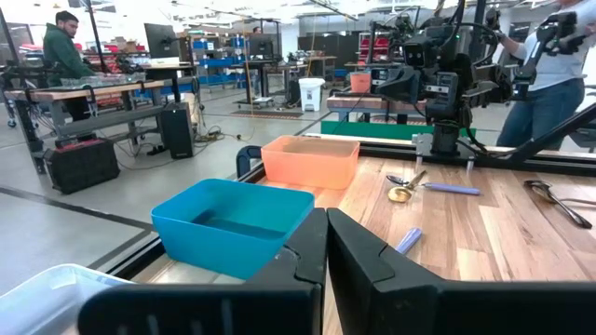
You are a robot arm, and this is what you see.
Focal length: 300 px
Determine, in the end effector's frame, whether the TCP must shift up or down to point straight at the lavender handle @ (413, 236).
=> down
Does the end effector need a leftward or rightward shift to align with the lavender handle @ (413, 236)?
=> right
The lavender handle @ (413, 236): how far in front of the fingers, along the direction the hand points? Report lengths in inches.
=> 10.5
